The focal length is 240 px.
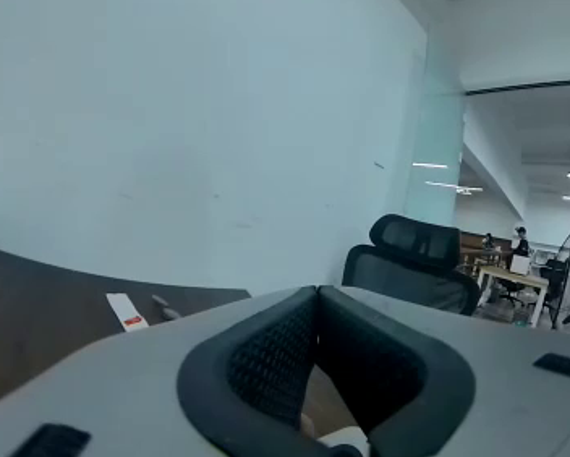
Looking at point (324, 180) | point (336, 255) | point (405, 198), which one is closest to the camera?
point (324, 180)

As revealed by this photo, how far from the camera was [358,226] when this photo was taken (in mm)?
1321

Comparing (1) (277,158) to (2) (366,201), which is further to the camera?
(2) (366,201)

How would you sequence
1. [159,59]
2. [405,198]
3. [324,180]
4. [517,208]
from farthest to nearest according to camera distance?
[517,208] > [405,198] > [324,180] > [159,59]

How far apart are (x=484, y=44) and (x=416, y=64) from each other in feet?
4.412

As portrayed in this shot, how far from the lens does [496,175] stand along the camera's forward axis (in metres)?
3.278

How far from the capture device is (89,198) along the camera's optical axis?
0.676m

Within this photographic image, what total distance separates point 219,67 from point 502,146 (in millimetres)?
4829

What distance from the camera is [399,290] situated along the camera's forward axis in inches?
38.76

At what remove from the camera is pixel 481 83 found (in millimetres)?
1669

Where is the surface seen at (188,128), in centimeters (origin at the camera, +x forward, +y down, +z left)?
(77.0, -32.6, 33.8)

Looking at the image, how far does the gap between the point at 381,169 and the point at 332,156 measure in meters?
0.403

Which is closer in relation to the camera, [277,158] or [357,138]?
[277,158]

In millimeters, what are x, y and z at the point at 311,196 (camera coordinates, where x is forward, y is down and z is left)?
(1104, -142, -121)

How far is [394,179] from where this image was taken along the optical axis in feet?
4.658

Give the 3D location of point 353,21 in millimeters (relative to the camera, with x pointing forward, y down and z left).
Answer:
(1007, -1134, -362)

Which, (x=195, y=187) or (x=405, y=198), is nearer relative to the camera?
(x=195, y=187)

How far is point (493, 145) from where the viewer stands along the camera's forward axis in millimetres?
2951

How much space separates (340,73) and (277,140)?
0.524m

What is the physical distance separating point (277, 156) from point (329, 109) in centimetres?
37.1

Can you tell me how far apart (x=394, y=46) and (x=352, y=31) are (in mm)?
425

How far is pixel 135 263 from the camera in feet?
2.589

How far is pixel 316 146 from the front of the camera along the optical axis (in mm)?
1060
